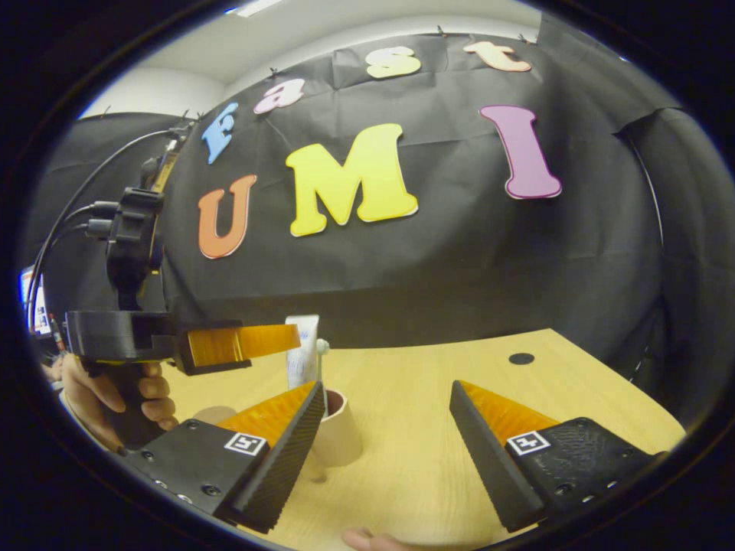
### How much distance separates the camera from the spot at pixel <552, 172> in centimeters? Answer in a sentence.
From the viewpoint of this photo, the spot at pixel <552, 172> is 39.2 cm away.

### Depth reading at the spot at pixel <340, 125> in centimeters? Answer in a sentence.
In camera coordinates, the spot at pixel <340, 125> has a depth of 60.6 cm.

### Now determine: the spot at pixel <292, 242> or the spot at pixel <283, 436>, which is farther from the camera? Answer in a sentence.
Of the spot at pixel <292, 242> and the spot at pixel <283, 436>, the more remote from the camera is the spot at pixel <292, 242>.

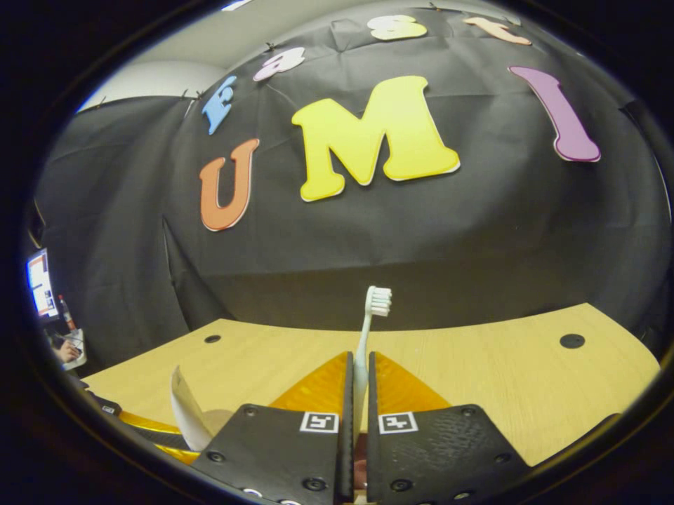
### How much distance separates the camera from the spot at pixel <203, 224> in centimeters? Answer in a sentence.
From the viewpoint of this photo, the spot at pixel <203, 224> is 70.6 cm away.

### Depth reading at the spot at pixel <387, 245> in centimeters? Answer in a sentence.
In camera coordinates, the spot at pixel <387, 245> has a depth of 41.9 cm.

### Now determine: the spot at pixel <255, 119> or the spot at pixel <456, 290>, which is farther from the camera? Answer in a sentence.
Of the spot at pixel <255, 119> and the spot at pixel <456, 290>, the more remote from the camera is the spot at pixel <255, 119>.

